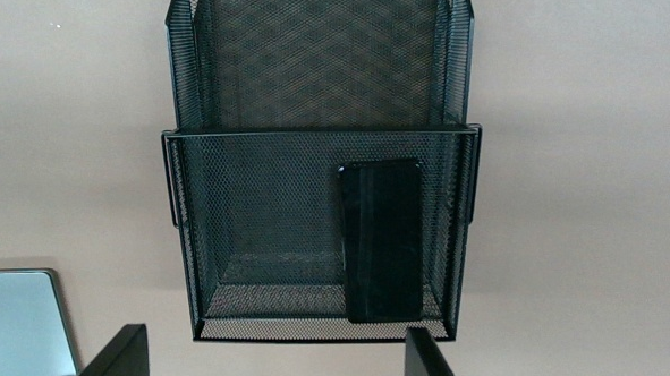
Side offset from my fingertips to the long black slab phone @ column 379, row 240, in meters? right by 0.074m
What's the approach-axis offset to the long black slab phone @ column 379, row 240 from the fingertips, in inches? 8.7in
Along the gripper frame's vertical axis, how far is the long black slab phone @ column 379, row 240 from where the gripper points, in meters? down by 0.021m
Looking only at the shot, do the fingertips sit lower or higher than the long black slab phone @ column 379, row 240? lower
